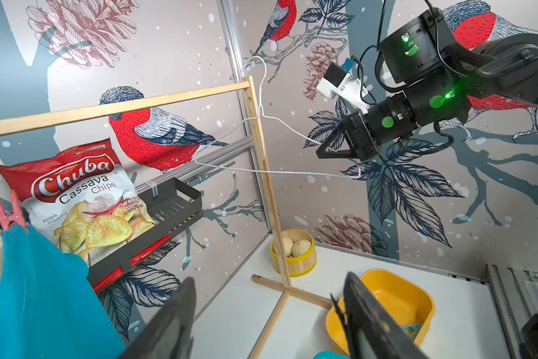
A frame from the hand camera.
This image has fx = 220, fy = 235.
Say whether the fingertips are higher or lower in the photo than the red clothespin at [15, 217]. In the photo, the fingertips appear lower than the red clothespin at [15, 217].
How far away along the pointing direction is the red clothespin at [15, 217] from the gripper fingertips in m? 0.141 metres from the fingertips.
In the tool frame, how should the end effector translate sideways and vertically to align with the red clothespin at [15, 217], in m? Move the gripper 0.299 metres to the left and 0.087 metres down.
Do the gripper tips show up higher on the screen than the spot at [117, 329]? Yes.
